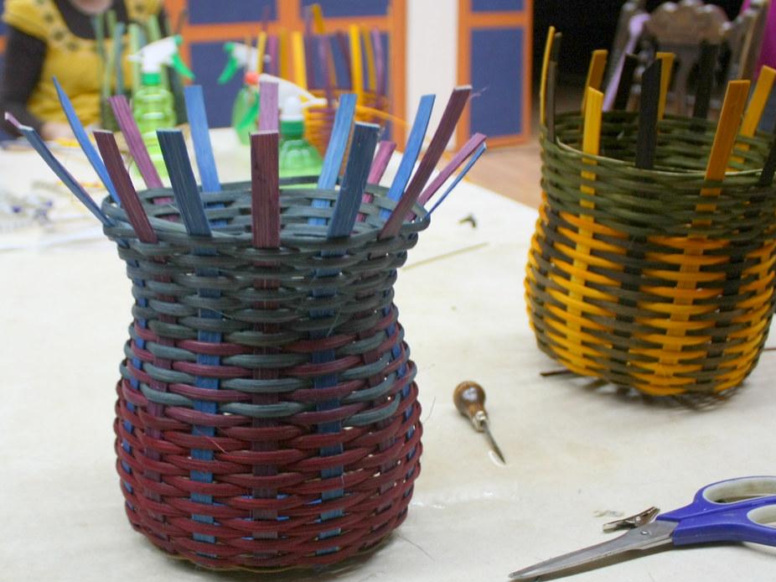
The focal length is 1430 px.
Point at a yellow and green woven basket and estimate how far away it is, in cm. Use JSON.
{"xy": [655, 255], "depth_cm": 110.9}
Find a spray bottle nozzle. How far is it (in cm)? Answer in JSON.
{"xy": [162, 58], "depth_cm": 176.9}
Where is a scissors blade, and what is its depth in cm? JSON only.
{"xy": [602, 549], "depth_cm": 95.5}
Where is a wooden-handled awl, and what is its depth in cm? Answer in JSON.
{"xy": [475, 410], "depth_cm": 114.4}
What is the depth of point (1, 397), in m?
1.18
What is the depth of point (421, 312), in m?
1.39
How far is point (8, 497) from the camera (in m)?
1.03
